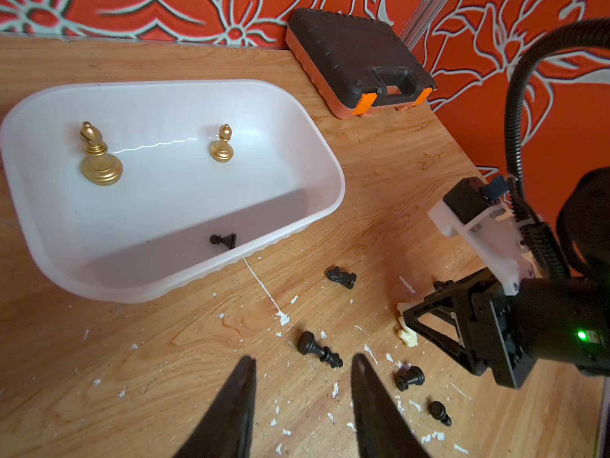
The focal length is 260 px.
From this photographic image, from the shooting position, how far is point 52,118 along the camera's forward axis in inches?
7.29

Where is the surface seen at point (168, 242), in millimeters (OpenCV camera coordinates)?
(-122, 11, 228)

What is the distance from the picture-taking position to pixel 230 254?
0.597 feet

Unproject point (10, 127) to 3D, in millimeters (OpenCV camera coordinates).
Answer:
(-185, -60, 157)

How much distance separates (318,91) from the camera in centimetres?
43.2

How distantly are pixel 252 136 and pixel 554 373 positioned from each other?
0.52m

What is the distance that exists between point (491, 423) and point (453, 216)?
0.755 ft

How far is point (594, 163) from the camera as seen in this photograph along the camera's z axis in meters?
0.48

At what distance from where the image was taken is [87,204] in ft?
0.70

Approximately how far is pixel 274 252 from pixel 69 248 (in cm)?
16.6

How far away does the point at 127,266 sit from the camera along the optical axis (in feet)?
0.68

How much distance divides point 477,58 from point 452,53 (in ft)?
0.19

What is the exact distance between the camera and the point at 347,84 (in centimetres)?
38.0

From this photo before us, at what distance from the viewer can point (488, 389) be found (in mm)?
315

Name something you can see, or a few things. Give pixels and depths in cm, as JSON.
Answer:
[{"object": "storage box", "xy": [169, 84], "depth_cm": 22.3}]

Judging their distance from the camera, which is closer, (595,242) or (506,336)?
(595,242)

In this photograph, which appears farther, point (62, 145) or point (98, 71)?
point (98, 71)

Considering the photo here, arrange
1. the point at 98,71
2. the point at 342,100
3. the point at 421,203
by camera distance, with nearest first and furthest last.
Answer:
the point at 98,71, the point at 342,100, the point at 421,203
